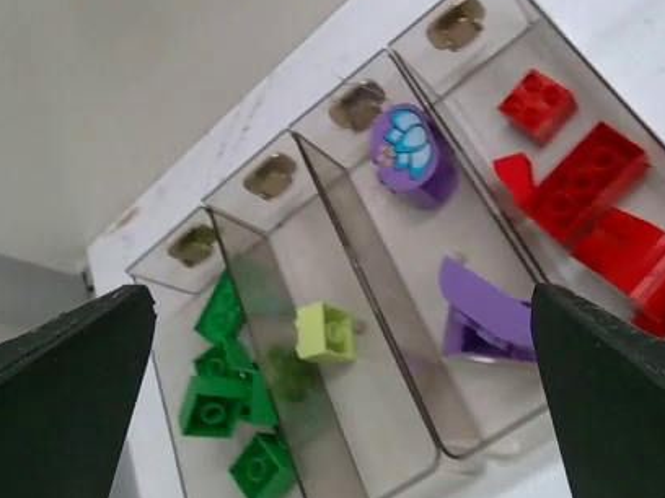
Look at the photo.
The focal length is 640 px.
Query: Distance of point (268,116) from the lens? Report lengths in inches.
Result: approximately 20.5 in
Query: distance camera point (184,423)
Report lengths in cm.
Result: approximately 38.6 cm
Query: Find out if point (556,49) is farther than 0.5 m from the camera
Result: no
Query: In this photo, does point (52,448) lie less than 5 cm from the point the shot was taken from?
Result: no
